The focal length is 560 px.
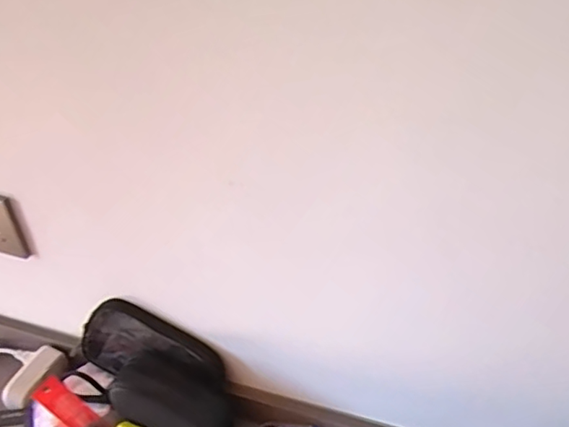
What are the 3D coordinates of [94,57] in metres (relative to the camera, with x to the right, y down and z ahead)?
(-0.155, -0.126, 0.463)

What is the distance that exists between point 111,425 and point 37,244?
234 millimetres

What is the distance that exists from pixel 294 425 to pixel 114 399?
21.7 centimetres

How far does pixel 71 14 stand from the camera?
0.404 meters

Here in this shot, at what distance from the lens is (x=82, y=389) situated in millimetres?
695

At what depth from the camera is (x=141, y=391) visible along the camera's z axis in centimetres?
63.1

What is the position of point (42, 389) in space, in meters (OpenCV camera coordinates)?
(-0.290, 0.211, 0.653)

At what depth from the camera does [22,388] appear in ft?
2.337

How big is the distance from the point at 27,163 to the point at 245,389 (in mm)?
361

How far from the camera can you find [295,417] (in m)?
0.675

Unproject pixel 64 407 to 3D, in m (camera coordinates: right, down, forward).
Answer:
(-0.261, 0.230, 0.646)

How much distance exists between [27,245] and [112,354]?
17.0 centimetres

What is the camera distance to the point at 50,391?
2.142ft

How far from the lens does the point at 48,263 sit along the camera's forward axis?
0.689 meters

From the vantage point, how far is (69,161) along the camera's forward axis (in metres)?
0.581

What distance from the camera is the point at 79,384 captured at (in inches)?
27.27

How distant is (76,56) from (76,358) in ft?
1.328

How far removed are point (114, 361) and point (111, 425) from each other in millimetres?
85
